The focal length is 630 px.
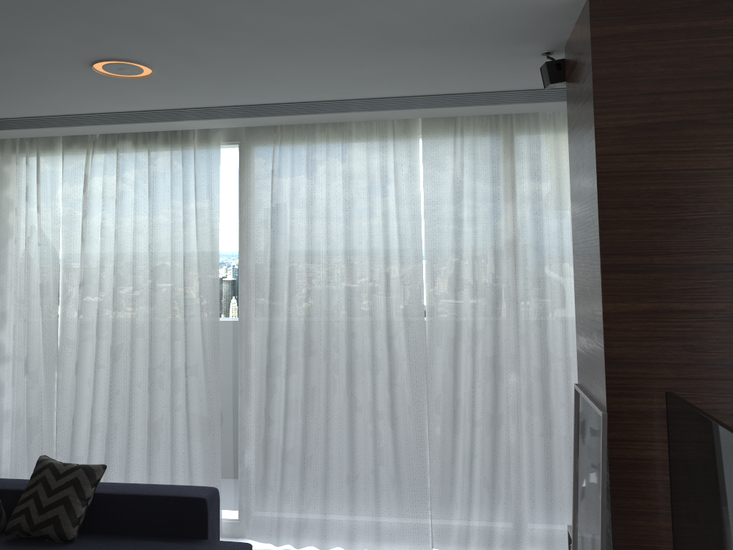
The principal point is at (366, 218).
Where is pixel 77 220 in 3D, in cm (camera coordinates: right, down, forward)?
(-192, 2, 419)

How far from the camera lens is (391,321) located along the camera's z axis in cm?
374

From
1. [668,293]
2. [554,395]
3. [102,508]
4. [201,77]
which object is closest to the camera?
[668,293]

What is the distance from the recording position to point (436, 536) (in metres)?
3.65

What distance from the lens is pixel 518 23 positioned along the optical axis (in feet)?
7.63

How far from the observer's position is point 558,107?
3.58m

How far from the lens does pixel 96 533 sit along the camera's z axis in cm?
331

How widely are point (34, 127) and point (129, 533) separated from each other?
2.40 metres

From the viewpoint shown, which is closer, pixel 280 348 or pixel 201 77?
pixel 201 77

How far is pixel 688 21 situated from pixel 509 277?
1.96 meters

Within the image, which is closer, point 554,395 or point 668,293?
point 668,293

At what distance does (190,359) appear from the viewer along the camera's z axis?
3962 millimetres

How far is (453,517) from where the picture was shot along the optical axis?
3.62 meters

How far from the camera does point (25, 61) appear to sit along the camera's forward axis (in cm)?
265

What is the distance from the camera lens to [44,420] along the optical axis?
413cm

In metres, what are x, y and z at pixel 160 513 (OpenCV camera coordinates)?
(-1.07, 1.53, 3.28)

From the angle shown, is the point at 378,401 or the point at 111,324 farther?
the point at 111,324

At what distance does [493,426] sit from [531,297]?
768 millimetres

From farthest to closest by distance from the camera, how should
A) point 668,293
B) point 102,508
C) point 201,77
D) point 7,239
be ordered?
point 7,239 → point 102,508 → point 201,77 → point 668,293

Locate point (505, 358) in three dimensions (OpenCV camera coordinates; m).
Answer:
(0.81, 0.81, 3.68)

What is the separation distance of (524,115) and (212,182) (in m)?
1.98

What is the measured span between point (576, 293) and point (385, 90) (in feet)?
4.54

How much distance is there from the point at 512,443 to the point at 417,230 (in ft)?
4.40
